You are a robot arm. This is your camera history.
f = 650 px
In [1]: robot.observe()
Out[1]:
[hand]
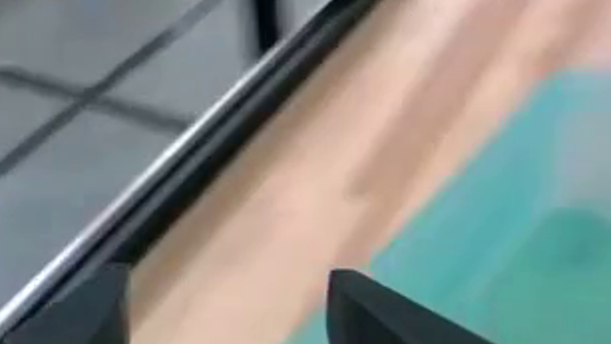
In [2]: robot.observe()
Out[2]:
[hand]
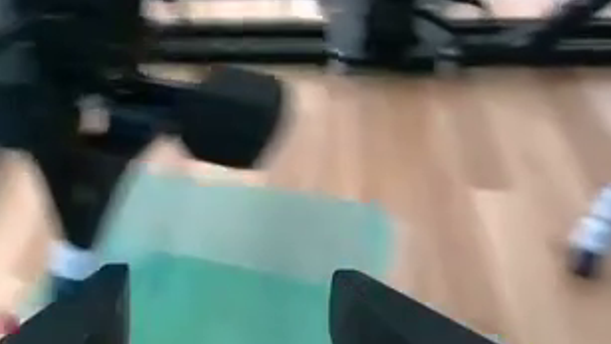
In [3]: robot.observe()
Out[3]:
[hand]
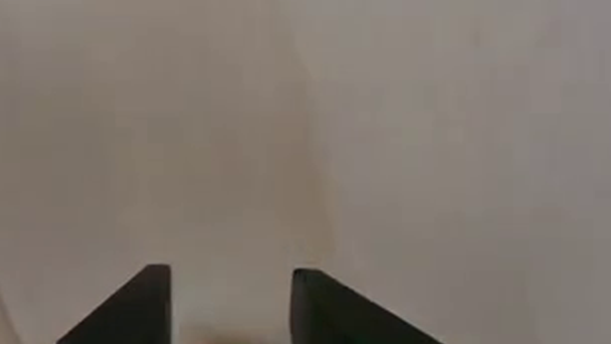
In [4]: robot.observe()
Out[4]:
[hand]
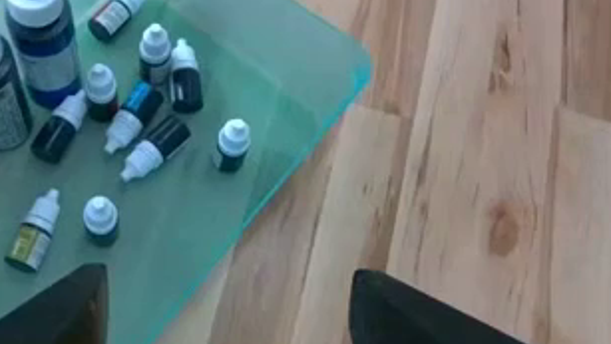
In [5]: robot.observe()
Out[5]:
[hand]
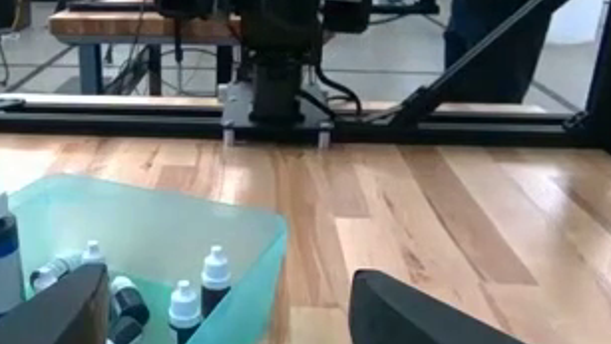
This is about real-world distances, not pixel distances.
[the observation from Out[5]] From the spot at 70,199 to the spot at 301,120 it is 0.4 m.
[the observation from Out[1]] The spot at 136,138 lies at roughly 1.9 m from the camera.
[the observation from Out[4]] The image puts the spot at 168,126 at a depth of 0.4 m.
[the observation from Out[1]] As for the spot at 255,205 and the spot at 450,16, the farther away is the spot at 450,16.
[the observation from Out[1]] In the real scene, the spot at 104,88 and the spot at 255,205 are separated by 1.9 m, point to point.
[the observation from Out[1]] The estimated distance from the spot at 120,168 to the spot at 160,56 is 0.6 m.
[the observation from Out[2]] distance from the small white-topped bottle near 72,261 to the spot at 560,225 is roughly 0.4 m
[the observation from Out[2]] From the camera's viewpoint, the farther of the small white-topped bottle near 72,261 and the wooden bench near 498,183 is the wooden bench.
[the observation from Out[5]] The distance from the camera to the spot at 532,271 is 0.5 m.
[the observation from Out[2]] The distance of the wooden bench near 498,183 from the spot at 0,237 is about 0.4 m.
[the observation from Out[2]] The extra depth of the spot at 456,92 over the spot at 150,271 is 0.2 m.
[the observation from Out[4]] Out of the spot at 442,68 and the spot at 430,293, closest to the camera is the spot at 430,293.
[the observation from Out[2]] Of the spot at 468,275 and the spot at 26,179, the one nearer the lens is the spot at 468,275.
